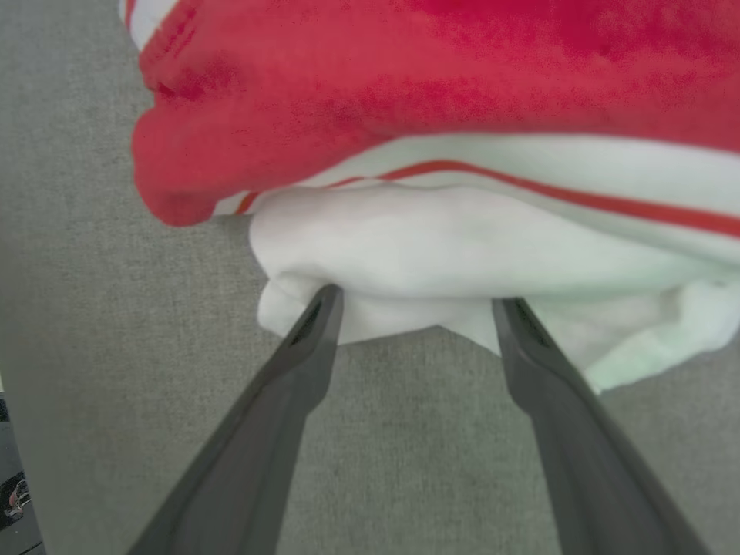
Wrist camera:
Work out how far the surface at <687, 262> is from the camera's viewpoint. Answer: about 7.4 centimeters
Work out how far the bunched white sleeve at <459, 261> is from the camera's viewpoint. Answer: about 9.1 centimeters
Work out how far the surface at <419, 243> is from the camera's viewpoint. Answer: about 9.4 centimeters
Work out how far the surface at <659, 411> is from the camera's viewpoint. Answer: about 12.4 centimeters
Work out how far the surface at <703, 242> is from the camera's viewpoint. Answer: about 6.8 centimeters
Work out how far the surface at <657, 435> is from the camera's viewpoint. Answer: about 12.5 centimeters
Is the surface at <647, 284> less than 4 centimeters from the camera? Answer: no
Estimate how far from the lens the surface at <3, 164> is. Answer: about 13.9 centimeters
